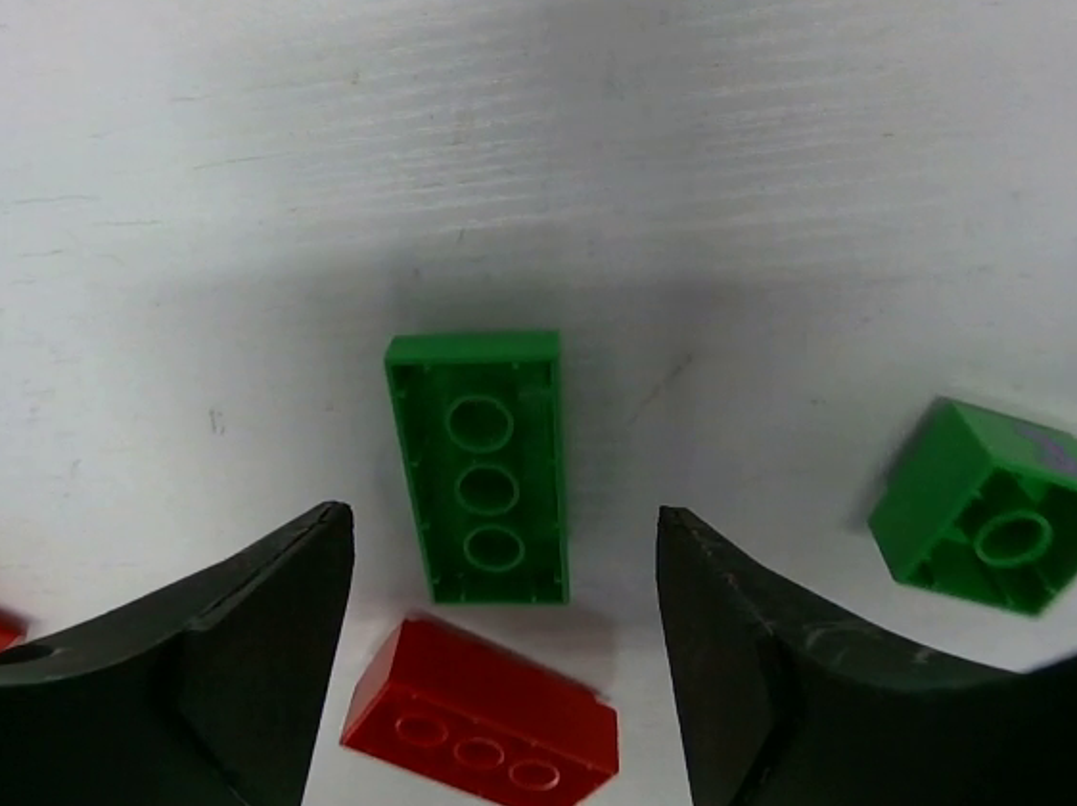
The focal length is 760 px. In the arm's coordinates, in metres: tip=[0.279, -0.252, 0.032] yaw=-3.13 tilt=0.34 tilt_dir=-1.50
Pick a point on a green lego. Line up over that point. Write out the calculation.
Green lego: at (999, 506)
Going straight down, the gripper lands at: (502, 506)
Offset right in the image ≈ 0.092 m
Offset up in the image ≈ 0.010 m
Image right, in the arm's axes = (cos(yaw), sin(yaw)) = (cos(-3.13), sin(-3.13)) = (-1.000, -0.012)
Image up, in the arm's axes = (-sin(yaw), cos(yaw)) = (0.012, -1.000)
Move = offset right · image right + offset up · image up = 0.092 · (-1.000, -0.012) + 0.010 · (0.012, -1.000) = (-0.092, -0.011) m
New position = tip + move = (0.279, -0.252) + (-0.092, -0.011) = (0.187, -0.263) m
Distance to move = √((-0.092)² + (-0.011)²) = 0.093 m
Lined up already (within 0.02 m)? 0.093 ≥ 0.02, so no
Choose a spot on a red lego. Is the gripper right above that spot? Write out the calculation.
Red lego: at (455, 709)
Going straight down, the gripper lands at: (502, 506)
Offset right in the image ≈ -0.012 m
Offset up in the image ≈ -0.054 m
Image right, in the arm's axes = (cos(yaw), sin(yaw)) = (cos(-3.13), sin(-3.13)) = (-1.000, -0.012)
Image up, in the arm's axes = (-sin(yaw), cos(yaw)) = (0.012, -1.000)
Move = offset right · image right + offset up · image up = -0.012 · (-1.000, -0.012) + (-0.054) · (0.012, -1.000) = (0.011, 0.054) m
New position = tip + move = (0.279, -0.252) + (0.011, 0.054) = (0.290, -0.198) m
Distance to move = √(0.011² + 0.054²) = 0.055 m
Lined up (within 0.02 m)? 0.055 ≥ 0.02, so no
